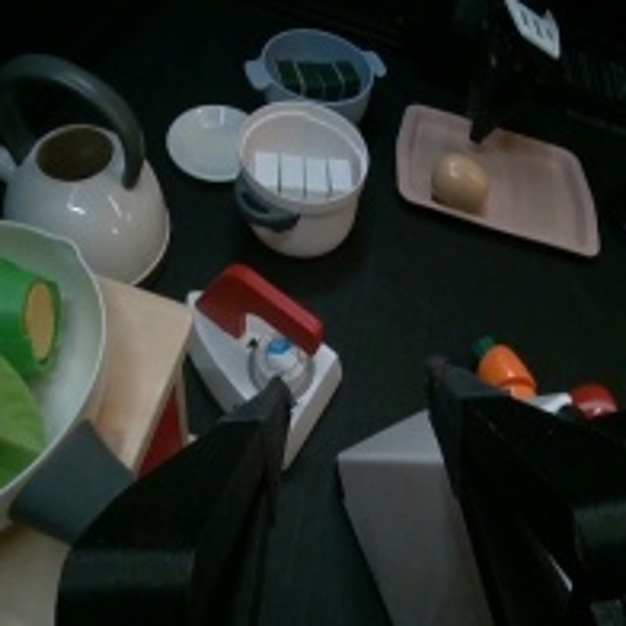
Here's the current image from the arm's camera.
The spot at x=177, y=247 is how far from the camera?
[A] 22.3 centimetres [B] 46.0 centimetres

B

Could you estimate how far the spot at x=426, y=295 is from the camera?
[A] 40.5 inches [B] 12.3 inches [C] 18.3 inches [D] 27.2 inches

C

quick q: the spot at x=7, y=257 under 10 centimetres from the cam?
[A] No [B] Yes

A

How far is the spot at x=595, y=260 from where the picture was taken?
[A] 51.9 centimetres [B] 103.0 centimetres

A

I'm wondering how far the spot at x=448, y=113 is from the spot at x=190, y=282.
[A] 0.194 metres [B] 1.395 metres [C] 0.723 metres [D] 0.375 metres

D

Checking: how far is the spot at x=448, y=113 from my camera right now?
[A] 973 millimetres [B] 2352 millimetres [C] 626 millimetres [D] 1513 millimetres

C

